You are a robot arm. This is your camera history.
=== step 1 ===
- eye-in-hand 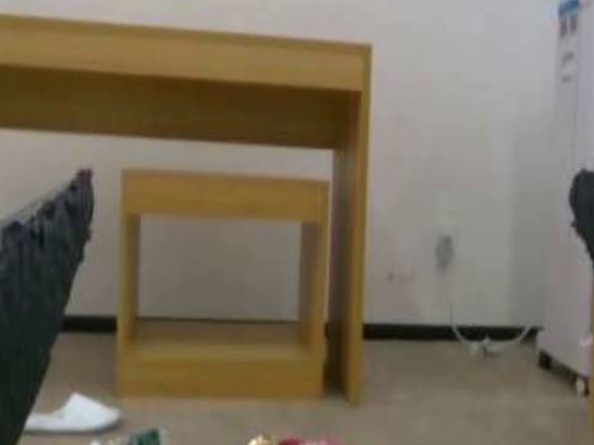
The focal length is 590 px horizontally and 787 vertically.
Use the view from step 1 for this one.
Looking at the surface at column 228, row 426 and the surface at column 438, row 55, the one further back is the surface at column 438, row 55.
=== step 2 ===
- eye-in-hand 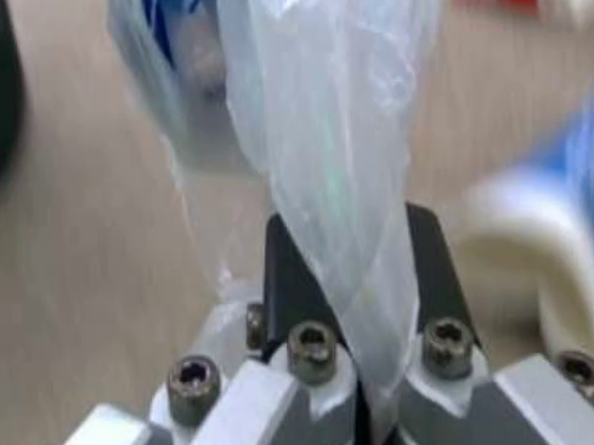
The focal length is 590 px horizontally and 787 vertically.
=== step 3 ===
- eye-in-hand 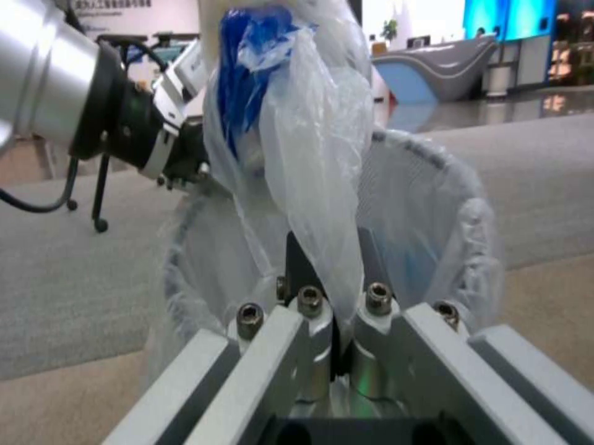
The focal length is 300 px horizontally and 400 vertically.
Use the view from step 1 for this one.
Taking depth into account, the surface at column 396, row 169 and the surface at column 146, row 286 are 101 cm apart.
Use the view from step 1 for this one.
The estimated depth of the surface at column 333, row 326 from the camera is 182 cm.
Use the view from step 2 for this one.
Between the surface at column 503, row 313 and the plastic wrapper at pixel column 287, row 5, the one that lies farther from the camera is the surface at column 503, row 313.
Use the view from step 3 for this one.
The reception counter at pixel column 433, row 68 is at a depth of 559 cm.
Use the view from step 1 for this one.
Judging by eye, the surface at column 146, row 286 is 216 cm from the camera.
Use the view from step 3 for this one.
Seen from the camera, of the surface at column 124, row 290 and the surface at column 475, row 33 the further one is the surface at column 475, row 33.
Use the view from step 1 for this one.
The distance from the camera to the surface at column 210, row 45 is 158 cm.
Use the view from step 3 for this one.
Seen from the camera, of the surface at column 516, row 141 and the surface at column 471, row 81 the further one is the surface at column 471, row 81.
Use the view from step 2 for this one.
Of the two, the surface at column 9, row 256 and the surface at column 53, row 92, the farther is the surface at column 53, row 92.
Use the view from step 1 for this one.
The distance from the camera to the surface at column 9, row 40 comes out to 150 cm.
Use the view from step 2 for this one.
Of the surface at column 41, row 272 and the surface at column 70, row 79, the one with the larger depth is the surface at column 70, row 79.
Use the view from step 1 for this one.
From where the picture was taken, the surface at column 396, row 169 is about 230 cm away.
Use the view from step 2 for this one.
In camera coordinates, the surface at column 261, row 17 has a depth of 10 cm.
